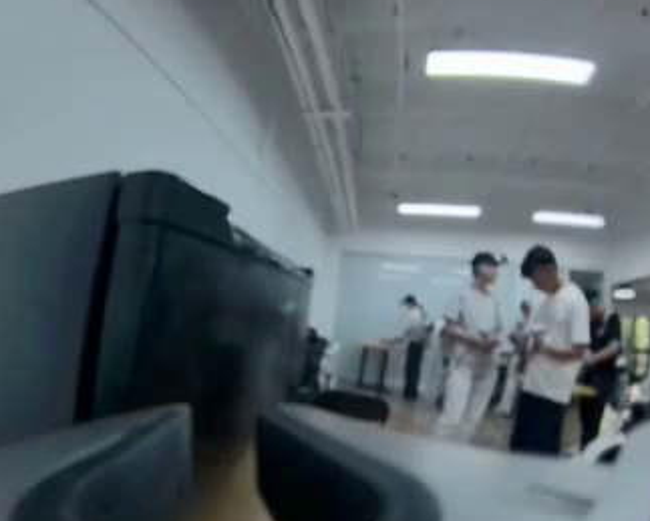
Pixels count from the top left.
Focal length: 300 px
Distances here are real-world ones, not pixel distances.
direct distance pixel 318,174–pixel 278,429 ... 4799 mm.
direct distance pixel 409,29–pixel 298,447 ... 3241 mm.
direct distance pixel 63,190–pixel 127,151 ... 1059 mm.
